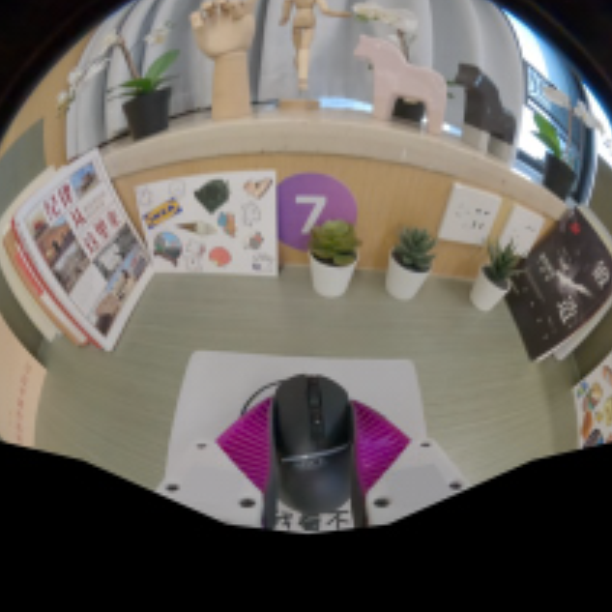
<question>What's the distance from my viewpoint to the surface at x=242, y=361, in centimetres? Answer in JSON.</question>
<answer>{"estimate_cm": 26.6}</answer>
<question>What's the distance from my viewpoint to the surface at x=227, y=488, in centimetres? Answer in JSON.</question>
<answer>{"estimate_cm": 6.8}</answer>
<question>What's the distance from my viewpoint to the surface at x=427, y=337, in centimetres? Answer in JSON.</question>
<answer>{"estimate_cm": 29.2}</answer>
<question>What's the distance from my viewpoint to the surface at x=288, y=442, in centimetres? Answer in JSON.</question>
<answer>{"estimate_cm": 11.4}</answer>
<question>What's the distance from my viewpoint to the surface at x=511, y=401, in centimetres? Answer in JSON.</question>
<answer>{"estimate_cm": 22.4}</answer>
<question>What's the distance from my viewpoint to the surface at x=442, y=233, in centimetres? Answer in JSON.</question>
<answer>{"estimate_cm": 30.1}</answer>
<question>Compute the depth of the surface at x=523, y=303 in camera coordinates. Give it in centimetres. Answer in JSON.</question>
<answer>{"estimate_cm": 31.8}</answer>
